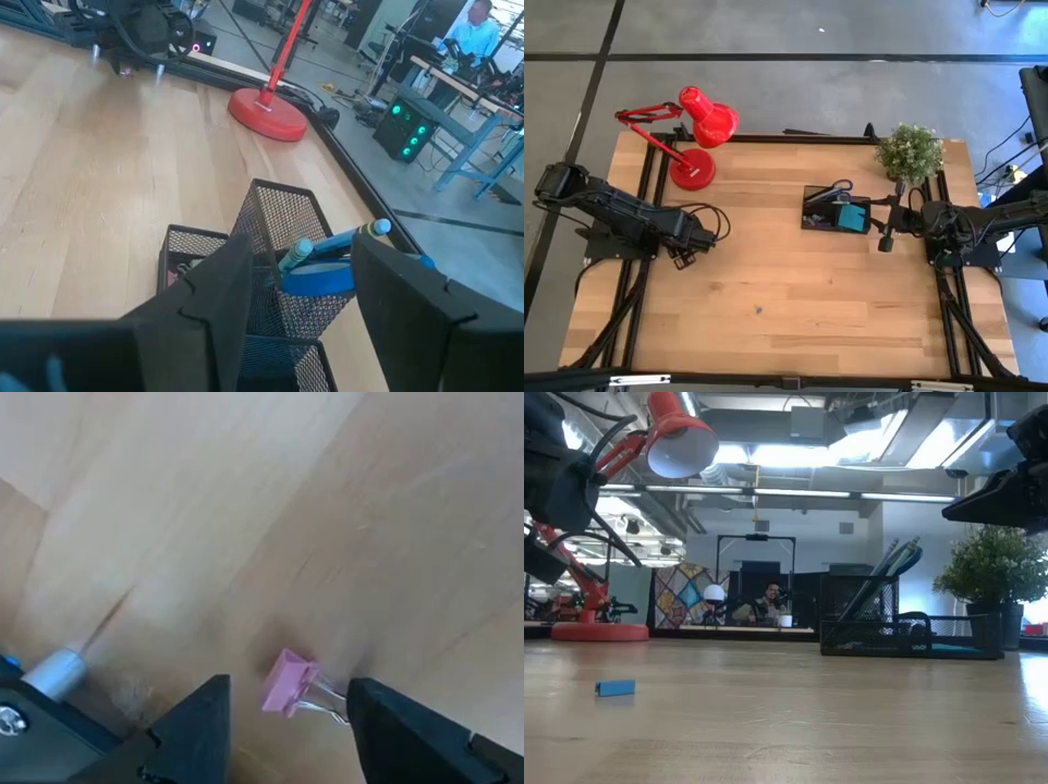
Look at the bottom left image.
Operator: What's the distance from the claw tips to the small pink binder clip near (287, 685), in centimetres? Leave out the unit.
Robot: 0.7
